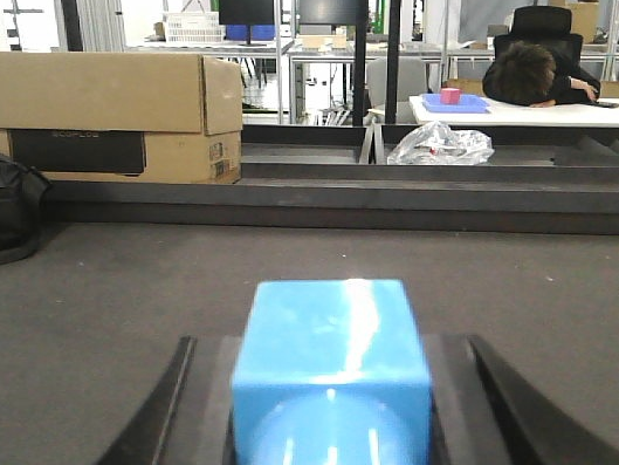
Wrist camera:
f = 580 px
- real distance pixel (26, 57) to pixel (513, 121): 150.3 cm
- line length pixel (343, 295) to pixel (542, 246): 87.9 cm
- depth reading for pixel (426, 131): 166.8 cm
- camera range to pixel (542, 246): 90.7 cm
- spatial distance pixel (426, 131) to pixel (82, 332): 120.9 cm
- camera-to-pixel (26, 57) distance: 96.9 cm
